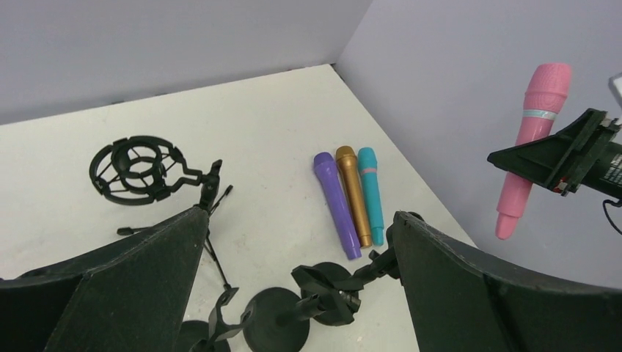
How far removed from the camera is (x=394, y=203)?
0.756 m

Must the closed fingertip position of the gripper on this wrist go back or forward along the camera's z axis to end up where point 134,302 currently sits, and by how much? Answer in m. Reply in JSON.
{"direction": "back", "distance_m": 0.060}

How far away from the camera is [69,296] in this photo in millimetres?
65

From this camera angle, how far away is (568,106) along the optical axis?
61.0 cm

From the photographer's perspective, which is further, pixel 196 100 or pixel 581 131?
pixel 196 100

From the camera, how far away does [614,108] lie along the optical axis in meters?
0.563

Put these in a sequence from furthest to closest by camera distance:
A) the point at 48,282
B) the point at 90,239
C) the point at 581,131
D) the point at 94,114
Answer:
the point at 94,114
the point at 90,239
the point at 581,131
the point at 48,282

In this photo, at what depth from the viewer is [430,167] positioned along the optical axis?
0.869 meters

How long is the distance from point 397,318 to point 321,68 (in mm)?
677

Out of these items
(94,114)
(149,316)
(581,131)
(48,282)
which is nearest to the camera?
(48,282)

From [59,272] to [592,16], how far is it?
0.785 m

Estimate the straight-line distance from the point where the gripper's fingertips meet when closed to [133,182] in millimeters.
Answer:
306

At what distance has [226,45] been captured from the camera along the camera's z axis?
0.660 meters

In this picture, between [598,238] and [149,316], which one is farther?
[598,238]

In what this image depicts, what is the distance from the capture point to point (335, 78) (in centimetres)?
91.9

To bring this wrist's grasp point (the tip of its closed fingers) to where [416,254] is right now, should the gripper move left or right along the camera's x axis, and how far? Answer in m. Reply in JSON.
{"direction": "right", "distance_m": 0.044}

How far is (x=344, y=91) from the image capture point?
0.903 meters

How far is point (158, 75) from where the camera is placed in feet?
2.033

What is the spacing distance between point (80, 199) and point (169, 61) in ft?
0.977

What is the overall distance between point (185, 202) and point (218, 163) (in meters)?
0.199

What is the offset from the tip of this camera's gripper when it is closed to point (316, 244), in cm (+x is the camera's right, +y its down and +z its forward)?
(1.9, 10.8, 46.7)

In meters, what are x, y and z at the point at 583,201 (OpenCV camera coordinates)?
(0.561, 0.044, 0.641)

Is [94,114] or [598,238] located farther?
[598,238]

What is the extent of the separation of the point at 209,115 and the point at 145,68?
14.5 cm

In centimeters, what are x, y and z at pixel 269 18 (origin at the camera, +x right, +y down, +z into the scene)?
(-8.4, -34.0, 66.6)

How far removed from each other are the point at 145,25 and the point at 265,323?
0.519 metres

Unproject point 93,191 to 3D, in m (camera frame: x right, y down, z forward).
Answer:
(-0.345, 0.019, 0.503)
